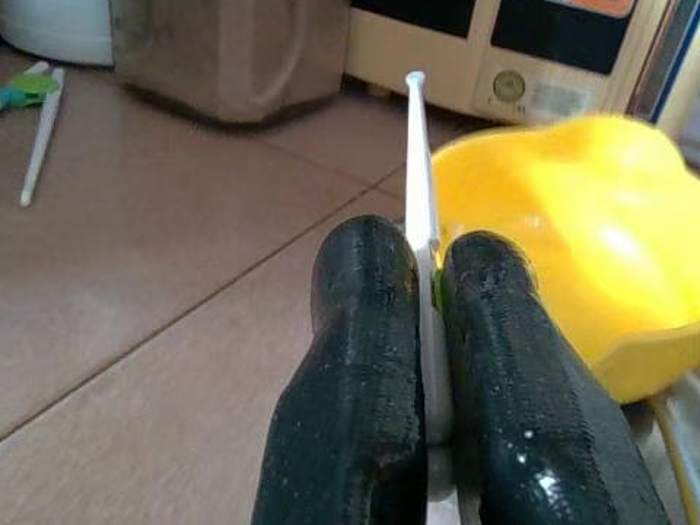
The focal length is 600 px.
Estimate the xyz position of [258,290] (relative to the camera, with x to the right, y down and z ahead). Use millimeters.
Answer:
(-36, 11, 235)

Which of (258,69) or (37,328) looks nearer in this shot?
(37,328)

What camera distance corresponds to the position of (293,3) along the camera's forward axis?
12.45 inches

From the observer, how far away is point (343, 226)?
10.0 cm

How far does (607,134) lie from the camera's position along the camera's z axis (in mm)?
237

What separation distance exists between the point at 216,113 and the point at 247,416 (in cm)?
19.9

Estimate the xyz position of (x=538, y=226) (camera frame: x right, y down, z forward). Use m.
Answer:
(0.080, -0.015, 0.244)

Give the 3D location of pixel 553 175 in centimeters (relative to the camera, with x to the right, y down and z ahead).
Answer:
(8.7, -3.7, 24.5)

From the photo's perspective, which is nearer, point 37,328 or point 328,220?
point 37,328

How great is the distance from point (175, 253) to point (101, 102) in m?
0.153

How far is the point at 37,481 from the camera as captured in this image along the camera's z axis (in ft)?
0.531

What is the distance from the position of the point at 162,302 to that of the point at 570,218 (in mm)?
168

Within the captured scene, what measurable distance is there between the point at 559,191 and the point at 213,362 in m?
0.156

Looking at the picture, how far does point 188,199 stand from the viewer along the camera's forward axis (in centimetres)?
28.0

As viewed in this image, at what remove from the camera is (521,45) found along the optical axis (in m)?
0.337

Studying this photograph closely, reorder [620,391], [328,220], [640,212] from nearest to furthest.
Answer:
[620,391]
[640,212]
[328,220]

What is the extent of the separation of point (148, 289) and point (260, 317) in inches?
1.73

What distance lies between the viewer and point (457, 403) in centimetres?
7.4

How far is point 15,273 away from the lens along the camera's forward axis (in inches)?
8.78

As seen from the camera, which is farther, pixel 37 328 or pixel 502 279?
pixel 37 328

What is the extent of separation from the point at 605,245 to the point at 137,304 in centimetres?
18.6

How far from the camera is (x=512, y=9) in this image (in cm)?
33.0

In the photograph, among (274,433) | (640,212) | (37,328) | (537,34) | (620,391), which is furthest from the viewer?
(537,34)
